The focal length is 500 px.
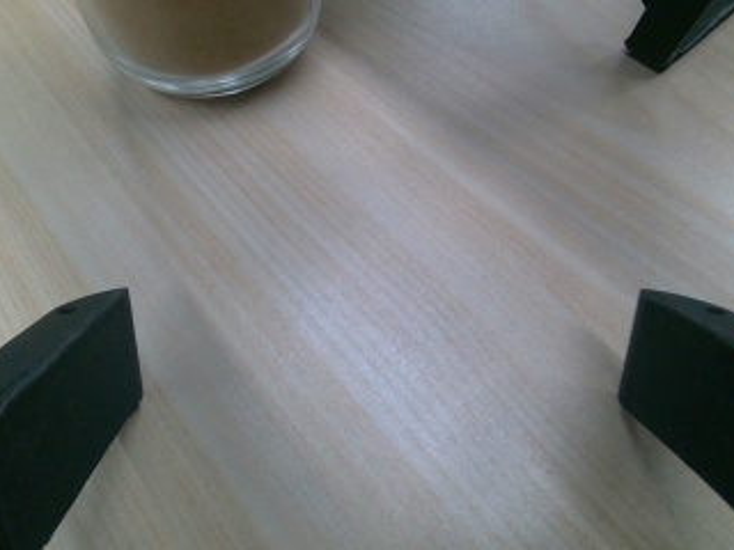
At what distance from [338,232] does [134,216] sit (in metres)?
0.046

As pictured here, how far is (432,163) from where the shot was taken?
120mm

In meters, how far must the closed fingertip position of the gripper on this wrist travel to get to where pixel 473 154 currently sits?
0.044

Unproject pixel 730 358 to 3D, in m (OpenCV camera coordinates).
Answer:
(0.046, 0.011, 0.066)

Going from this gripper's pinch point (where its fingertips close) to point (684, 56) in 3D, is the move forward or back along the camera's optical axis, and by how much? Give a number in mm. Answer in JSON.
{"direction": "forward", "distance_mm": 25}

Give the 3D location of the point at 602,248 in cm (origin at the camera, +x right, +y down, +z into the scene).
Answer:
(5.1, -0.6, 11.2)

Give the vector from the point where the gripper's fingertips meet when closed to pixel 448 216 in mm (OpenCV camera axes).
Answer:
(17, -20, 1)

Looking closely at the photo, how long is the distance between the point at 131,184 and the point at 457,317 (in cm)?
7.9

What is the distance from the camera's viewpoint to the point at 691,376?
0.236 ft

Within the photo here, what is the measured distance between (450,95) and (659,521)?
102 millimetres

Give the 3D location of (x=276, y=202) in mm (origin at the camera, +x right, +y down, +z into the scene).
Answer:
(-21, -16, 112)

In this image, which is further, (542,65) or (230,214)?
(542,65)

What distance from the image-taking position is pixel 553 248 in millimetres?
111

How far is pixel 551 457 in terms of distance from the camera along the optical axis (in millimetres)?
91

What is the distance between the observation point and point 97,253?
103mm

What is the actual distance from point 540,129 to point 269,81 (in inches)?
2.75

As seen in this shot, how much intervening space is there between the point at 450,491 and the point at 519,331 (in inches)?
1.35

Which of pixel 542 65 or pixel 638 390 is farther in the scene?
pixel 542 65

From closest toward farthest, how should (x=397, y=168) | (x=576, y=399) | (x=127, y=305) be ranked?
(x=127, y=305) → (x=576, y=399) → (x=397, y=168)

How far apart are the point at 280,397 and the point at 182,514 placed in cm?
2.5

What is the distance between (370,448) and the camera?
90 mm

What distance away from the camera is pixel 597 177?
12.1cm

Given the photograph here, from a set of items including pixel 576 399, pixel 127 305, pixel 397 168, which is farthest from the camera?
pixel 397 168

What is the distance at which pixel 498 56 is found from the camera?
136 millimetres

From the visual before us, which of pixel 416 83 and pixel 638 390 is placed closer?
pixel 638 390

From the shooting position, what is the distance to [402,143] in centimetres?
12.2

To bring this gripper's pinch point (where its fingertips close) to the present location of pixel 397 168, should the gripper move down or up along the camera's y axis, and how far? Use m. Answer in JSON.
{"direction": "up", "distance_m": 0.032}
